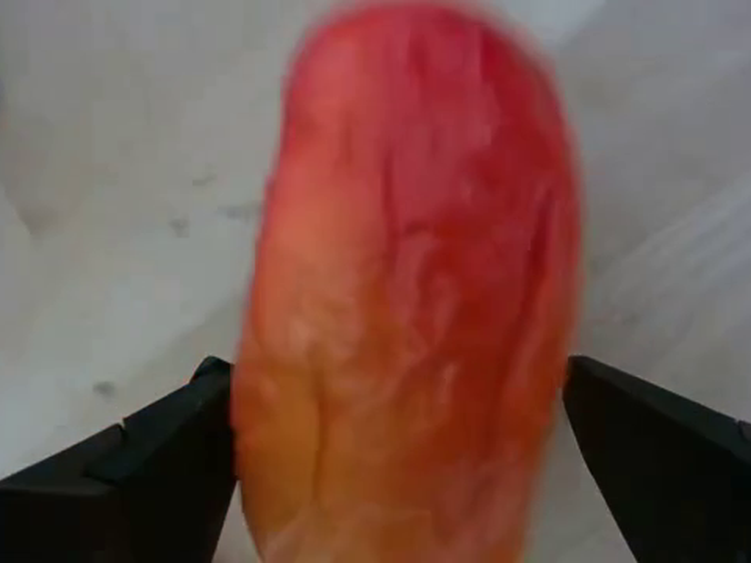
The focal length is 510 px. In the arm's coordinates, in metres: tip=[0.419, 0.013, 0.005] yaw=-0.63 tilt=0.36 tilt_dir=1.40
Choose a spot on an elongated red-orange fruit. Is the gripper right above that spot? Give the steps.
Elongated red-orange fruit: pixel (398, 380)
Going straight down, the gripper lands at: (406, 374)
Gap right in the picture ~ 0.002 m
Gap up in the picture ~ 0.006 m
Picture right, in the arm's axes = (cos(yaw), sin(yaw)) = (cos(-0.63), sin(-0.63)) = (0.808, -0.589)
Picture up, in the arm's axes = (-sin(yaw), cos(yaw)) = (0.589, 0.808)
Move = gap right * picture right + gap up * picture up = 0.002 * (0.808, -0.589) + 0.006 * (0.589, 0.808) = (0.005, 0.004) m
Target = tip + move = (0.419, 0.013) + (0.005, 0.004) = (0.424, 0.017) m
Distance to move = sqrt(0.005**2 + 0.004**2) = 0.006 m
Lined up (within 0.02 m)? 0.006 < 0.02, so yes
